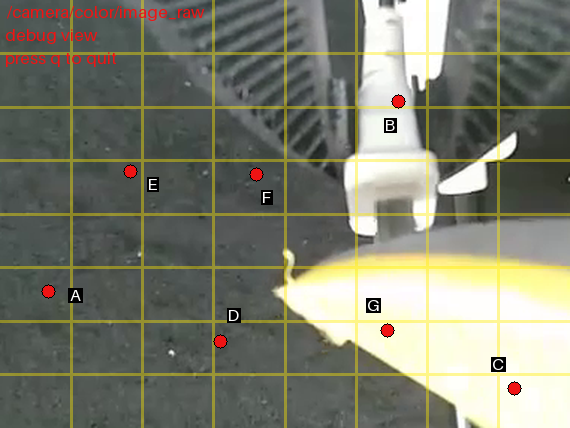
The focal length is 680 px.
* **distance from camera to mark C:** 7.0 centimetres.
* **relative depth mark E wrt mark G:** 11.5 centimetres.
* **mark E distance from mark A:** 5.0 centimetres.
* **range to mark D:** 20.2 centimetres.
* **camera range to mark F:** 18.6 centimetres.
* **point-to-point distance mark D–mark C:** 14.0 centimetres.
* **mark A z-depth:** 21.6 centimetres.
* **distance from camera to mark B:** 12.4 centimetres.
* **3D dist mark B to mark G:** 5.5 centimetres.
